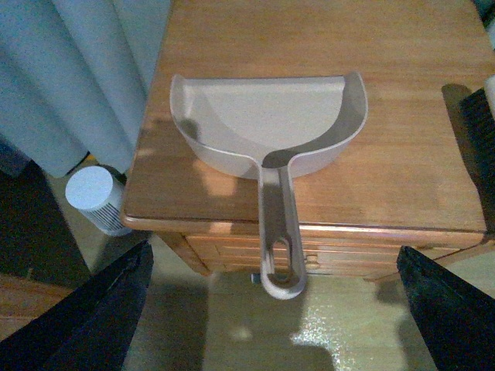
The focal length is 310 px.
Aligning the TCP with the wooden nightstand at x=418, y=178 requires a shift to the right.
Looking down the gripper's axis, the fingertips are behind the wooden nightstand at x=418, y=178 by 22.6 cm.
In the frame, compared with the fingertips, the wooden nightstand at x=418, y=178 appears higher.
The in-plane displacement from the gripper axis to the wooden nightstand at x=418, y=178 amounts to 18.2 cm to the right and 9.1 cm down.
